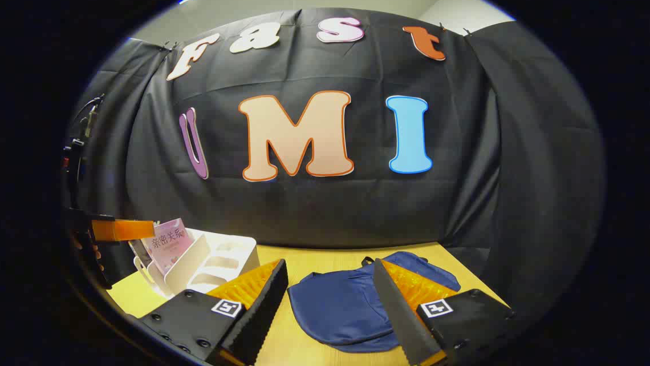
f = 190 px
How far does the spot at 430,109 lie from the point of view of this shot?
[a] 526 mm
[b] 1141 mm

a

Depth ordering question: the spot at 249,218 in front of the spot at 411,148 relative to the camera?
[a] No
[b] Yes

a

Does the spot at 361,233 fall at a range of less than 300 mm from the camera?
[a] Yes
[b] No

b

What's the range from the camera to the spot at 303,229?
[a] 644 mm
[b] 1005 mm

a

Where along the depth axis is the spot at 194,120, counting from the camera?
[a] 463 mm
[b] 894 mm

a

